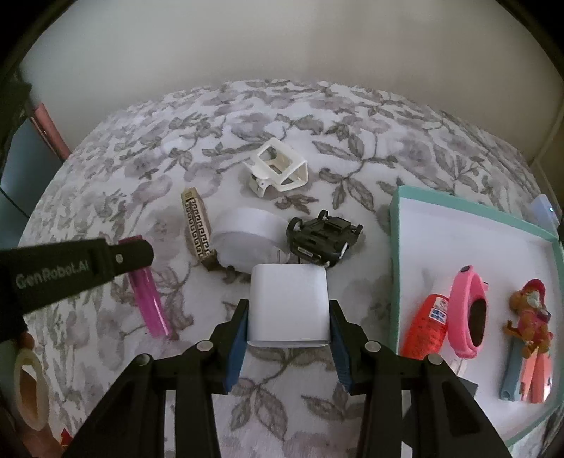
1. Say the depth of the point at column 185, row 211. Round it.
17cm.
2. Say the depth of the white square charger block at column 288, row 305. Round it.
10cm.
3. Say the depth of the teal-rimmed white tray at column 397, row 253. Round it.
13cm.
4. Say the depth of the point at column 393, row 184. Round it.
19cm.
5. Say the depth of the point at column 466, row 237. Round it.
15cm.
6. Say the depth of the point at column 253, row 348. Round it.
14cm.
